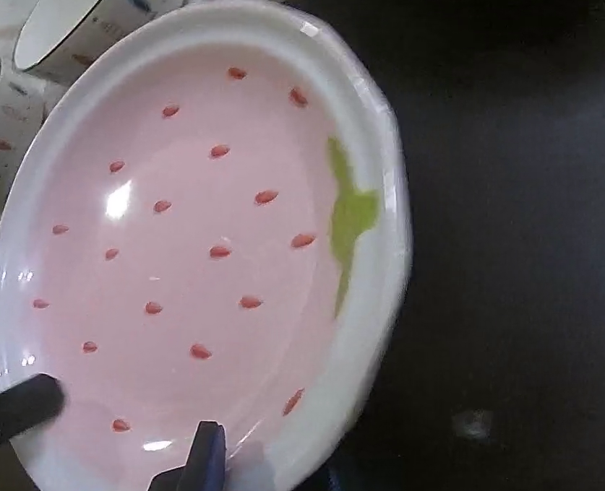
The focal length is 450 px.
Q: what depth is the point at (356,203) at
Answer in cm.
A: approx. 10.7 centimeters
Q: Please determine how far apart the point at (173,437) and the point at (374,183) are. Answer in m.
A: approx. 0.101 meters
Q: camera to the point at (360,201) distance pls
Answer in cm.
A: approx. 10.5 centimeters
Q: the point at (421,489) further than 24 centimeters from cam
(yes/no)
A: no
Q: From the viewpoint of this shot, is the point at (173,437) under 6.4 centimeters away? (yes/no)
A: no
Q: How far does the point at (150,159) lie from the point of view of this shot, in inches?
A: approx. 6.8 inches
